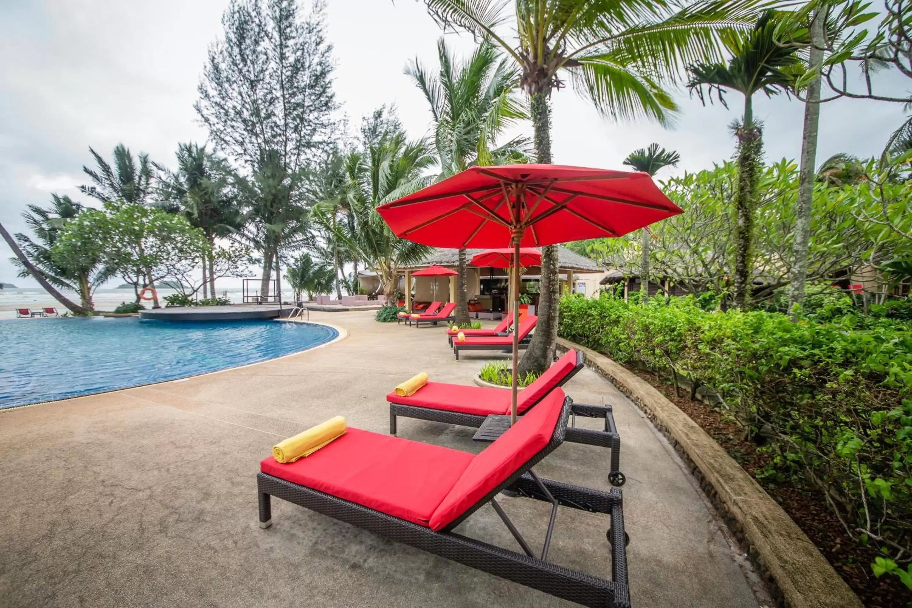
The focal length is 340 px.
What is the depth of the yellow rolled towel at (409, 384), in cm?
384.2
